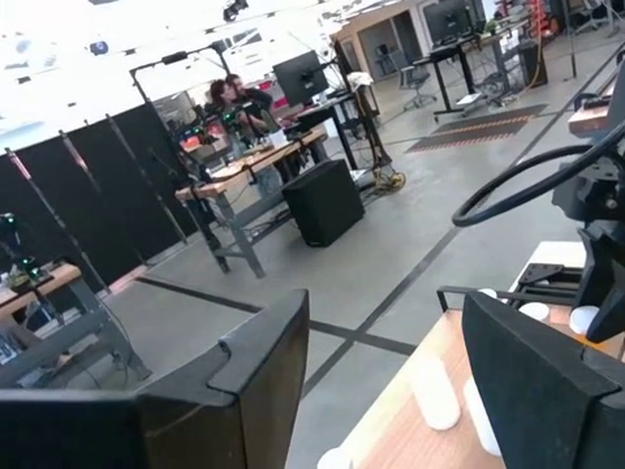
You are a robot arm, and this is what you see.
[request] Measured only along the gripper's pointing direction, how far away from the fingertips is the white cap at (582, 314) in centimetres?
[reply] Around 21.6 centimetres forward.
[request] How far laterally do the gripper fingers have to travel to be aligned with the white cap at (582, 314) in centimetres?
[reply] I'd say 18.2 centimetres to the right.
